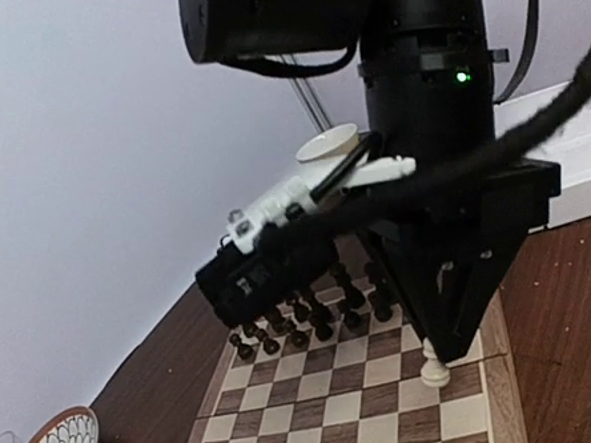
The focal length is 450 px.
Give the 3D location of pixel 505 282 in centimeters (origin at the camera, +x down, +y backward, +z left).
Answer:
(5.3, -36.3, -18.5)

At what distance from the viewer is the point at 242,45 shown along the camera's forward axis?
0.149m

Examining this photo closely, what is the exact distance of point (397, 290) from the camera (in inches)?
8.22

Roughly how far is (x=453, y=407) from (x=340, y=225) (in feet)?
0.599

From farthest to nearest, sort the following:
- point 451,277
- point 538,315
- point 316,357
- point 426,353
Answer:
point 316,357 → point 538,315 → point 426,353 → point 451,277

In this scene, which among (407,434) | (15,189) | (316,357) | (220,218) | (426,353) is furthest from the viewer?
(220,218)

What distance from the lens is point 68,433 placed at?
20.25 inches

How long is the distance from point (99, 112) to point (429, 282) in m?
0.661

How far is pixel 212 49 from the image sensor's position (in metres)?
0.147

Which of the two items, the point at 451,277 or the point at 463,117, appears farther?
the point at 451,277

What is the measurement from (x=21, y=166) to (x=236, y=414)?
1.606 ft

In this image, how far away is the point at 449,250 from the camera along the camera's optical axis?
0.175 meters

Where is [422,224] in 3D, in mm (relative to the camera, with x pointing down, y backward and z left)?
(1, -170, -50)

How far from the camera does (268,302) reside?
170mm

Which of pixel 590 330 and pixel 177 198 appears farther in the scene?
pixel 177 198

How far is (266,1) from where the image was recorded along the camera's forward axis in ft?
0.445

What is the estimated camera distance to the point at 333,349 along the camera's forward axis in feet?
1.238

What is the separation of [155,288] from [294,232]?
2.009 feet

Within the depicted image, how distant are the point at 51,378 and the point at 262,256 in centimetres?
58.8

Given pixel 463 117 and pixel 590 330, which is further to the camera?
pixel 590 330

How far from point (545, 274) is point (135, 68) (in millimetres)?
707

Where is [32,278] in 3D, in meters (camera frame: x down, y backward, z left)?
(0.076, -0.583, 0.390)

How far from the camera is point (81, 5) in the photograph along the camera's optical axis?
0.664m
